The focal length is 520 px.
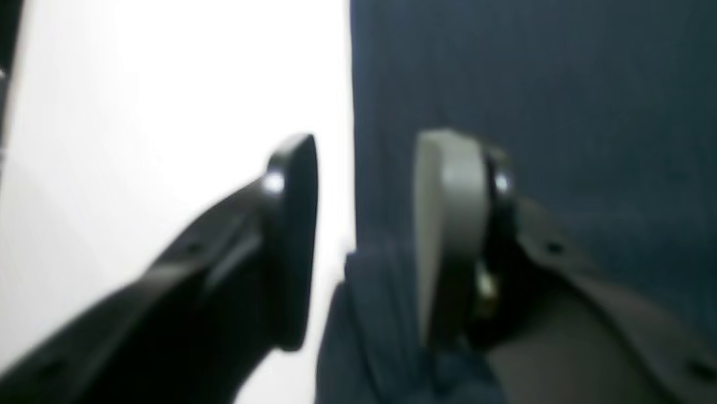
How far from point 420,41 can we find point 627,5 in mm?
88

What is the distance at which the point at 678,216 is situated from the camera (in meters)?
0.188

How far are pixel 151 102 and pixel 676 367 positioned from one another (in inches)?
10.78

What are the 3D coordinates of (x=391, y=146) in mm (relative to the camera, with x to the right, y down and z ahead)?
(15, -25, 229)

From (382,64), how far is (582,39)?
8.7 cm

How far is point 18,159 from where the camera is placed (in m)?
0.300

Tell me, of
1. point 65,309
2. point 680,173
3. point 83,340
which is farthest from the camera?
point 65,309

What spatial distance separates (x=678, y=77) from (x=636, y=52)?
0.019 m

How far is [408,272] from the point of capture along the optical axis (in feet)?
0.698

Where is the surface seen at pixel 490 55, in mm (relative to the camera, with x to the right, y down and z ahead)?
(58, -64, 226)

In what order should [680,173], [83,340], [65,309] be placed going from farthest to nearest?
[65,309]
[680,173]
[83,340]

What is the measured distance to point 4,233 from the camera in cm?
29.0

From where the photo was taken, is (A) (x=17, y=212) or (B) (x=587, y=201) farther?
(A) (x=17, y=212)

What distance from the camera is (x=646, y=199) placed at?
19.3cm

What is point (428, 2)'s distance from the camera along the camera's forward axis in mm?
242

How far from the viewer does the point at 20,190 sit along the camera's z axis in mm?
294

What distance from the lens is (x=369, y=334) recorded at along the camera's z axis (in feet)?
0.690

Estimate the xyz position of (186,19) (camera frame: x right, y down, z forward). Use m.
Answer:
(-0.093, -0.099, 0.286)

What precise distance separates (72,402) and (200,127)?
0.735ft

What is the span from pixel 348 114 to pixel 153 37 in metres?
0.129

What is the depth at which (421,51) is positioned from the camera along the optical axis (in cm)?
23.7

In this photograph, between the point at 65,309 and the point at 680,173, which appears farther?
the point at 65,309

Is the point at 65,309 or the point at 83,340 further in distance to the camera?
the point at 65,309
